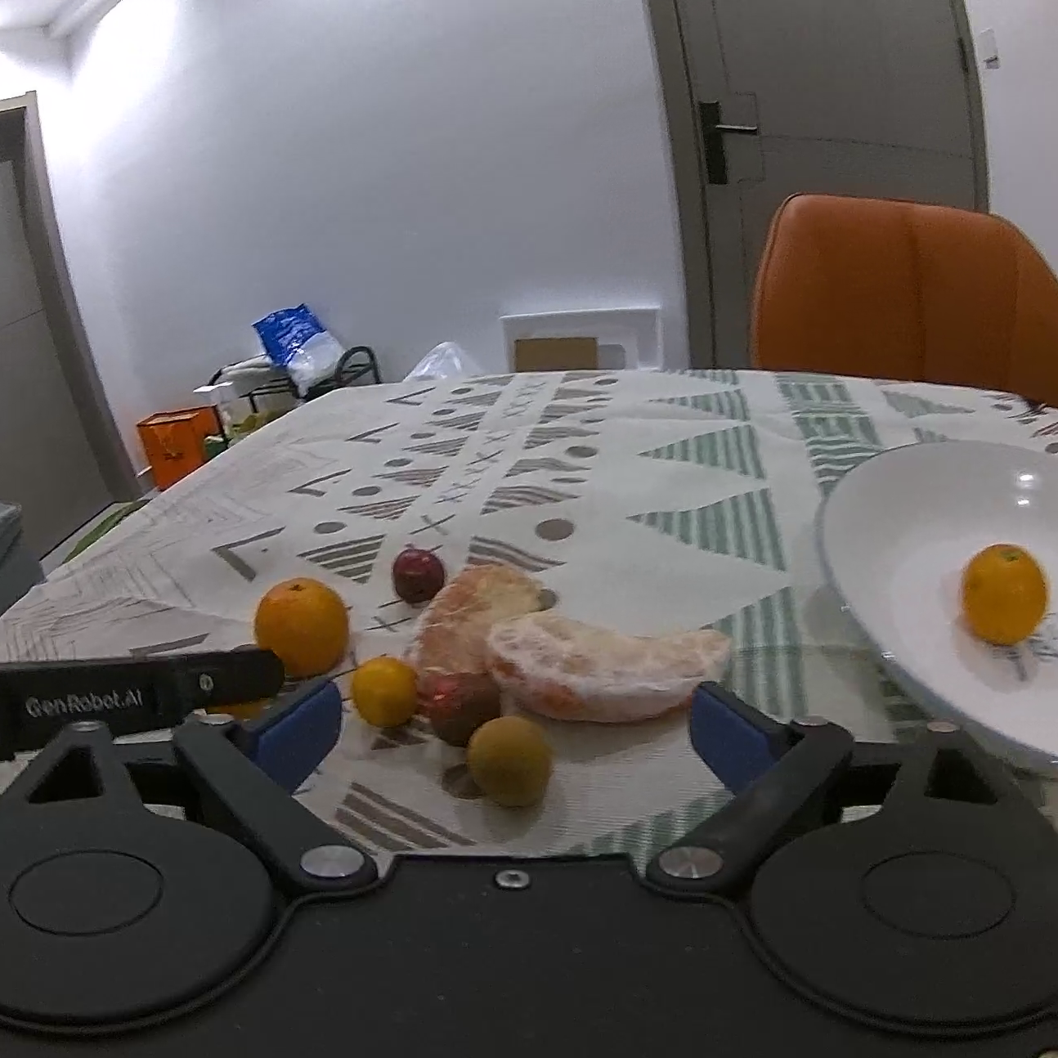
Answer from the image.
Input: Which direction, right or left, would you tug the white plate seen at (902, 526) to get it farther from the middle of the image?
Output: right
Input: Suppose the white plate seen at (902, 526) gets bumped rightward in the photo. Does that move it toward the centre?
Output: no
